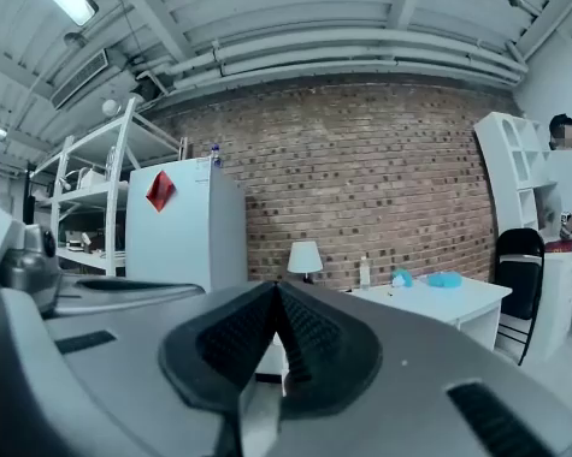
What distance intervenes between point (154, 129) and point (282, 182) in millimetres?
973

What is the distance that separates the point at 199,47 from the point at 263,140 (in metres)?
1.15

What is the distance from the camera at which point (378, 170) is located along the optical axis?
1.16 meters

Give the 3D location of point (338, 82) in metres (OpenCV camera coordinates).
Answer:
(0.463, -1.205, 1.190)

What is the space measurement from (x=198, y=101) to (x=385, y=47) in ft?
5.63

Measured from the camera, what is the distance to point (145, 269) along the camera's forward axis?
717 millimetres

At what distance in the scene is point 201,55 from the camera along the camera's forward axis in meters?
0.88

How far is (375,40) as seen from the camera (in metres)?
0.90

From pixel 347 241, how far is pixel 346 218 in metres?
0.15

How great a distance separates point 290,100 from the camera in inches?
48.72

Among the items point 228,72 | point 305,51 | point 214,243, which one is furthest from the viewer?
point 228,72

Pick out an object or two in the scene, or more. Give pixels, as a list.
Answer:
- desk [447, 298]

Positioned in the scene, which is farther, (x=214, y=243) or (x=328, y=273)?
(x=328, y=273)

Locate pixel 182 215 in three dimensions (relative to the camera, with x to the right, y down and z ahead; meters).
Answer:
(-0.429, -0.041, 0.694)

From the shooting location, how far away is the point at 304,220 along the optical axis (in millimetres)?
1223

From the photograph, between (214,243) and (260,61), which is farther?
(260,61)

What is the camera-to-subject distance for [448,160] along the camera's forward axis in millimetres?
1087

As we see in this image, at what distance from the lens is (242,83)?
1285mm
